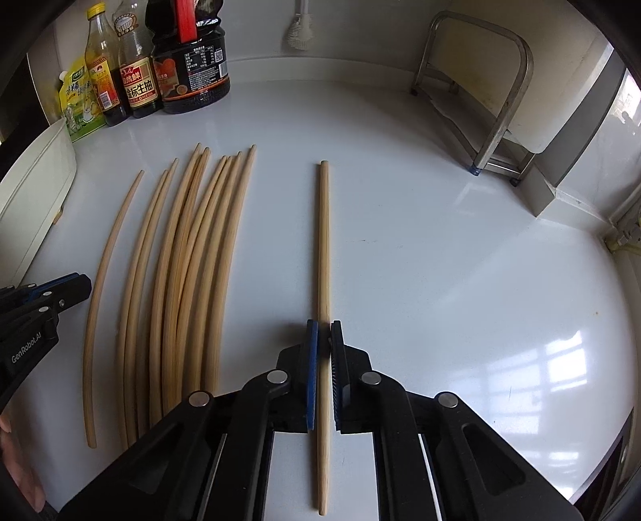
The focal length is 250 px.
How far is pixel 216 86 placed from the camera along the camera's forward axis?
232mm

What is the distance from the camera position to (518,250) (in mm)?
172

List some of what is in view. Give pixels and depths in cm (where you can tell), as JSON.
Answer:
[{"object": "steel rack", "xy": [488, 100], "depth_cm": 16.3}, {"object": "dish brush", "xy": [301, 28]}]

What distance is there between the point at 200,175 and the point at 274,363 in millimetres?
151

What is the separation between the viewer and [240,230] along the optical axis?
6.13 inches

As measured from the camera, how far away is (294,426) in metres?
0.066

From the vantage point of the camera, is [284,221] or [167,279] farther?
[284,221]

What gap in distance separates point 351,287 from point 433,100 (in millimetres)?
304

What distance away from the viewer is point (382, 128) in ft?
0.767

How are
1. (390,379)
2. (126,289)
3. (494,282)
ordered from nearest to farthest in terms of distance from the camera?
(390,379) → (126,289) → (494,282)

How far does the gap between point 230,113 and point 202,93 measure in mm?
61

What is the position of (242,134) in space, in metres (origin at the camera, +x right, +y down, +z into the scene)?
(-0.081, -0.140, 0.211)

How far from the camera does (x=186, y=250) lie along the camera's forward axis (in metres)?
0.140

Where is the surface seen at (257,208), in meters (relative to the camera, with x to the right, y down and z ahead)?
(-0.045, -0.045, 0.165)

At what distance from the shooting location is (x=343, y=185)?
0.599 feet

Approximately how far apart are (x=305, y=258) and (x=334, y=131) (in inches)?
6.05

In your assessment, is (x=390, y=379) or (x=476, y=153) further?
(x=476, y=153)

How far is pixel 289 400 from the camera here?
0.070 metres
